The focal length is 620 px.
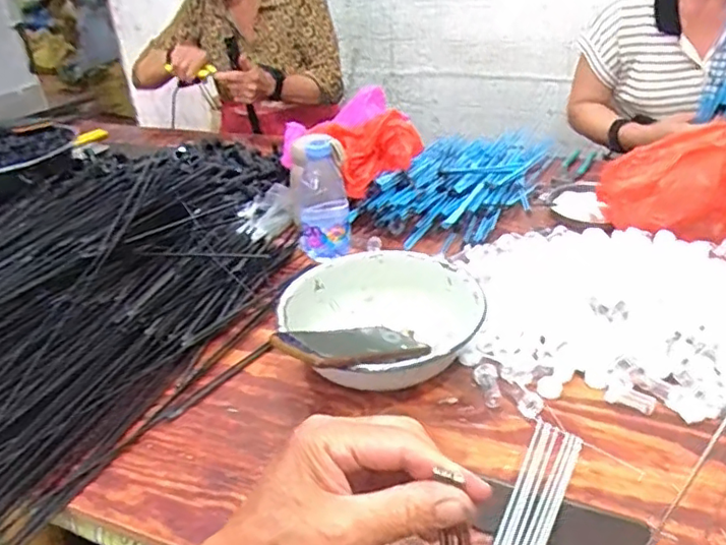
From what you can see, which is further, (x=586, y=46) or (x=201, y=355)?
(x=586, y=46)

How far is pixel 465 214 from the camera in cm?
89.9

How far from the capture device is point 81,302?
68.9cm

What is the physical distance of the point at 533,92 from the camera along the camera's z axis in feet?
6.04

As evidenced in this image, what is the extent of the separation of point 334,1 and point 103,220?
148.1cm

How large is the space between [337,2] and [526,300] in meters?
1.60

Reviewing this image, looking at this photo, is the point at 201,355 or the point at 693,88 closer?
the point at 201,355

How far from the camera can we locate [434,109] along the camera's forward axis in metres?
2.00

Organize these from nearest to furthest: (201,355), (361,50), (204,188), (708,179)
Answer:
(201,355) → (708,179) → (204,188) → (361,50)

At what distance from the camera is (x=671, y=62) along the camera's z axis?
1.23 meters

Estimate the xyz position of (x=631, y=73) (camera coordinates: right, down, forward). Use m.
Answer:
(0.560, -0.414, 1.298)

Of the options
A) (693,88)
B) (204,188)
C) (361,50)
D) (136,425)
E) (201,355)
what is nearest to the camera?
(136,425)

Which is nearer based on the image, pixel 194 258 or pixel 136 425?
pixel 136 425

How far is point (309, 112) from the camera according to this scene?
63.25 inches

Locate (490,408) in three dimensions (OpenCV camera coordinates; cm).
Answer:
(12.2, 12.9, 59.4)

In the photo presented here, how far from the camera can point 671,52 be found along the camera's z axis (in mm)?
1222

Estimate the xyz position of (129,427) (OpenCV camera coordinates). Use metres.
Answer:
(-0.224, 0.149, 0.598)

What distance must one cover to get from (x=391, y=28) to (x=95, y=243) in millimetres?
1415

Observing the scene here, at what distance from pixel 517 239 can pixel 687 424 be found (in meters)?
0.35

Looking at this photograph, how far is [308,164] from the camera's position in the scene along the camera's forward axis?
2.632ft

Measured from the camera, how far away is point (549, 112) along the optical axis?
1858mm

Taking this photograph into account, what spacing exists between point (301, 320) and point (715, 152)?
567mm

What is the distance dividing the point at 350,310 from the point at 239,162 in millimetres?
486
